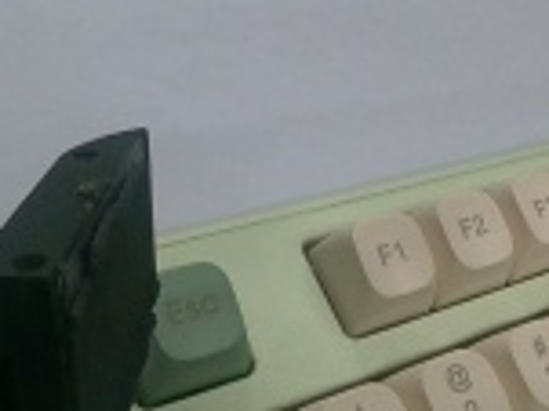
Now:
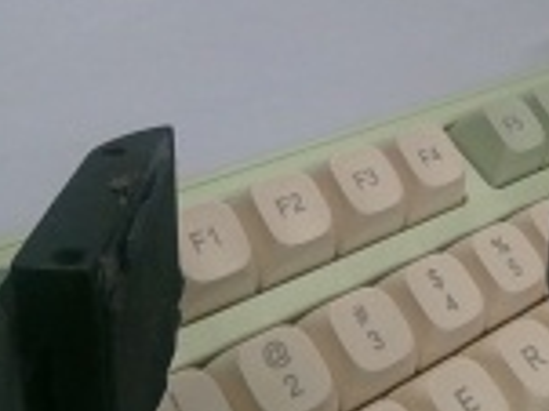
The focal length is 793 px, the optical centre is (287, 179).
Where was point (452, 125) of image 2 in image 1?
out of view
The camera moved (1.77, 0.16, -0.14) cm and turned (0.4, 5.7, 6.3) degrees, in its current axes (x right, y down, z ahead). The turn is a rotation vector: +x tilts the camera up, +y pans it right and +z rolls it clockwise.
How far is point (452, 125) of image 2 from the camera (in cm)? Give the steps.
Match in image 1: out of view, so can't triangulate
Depth by eye ≈ 19.0 cm
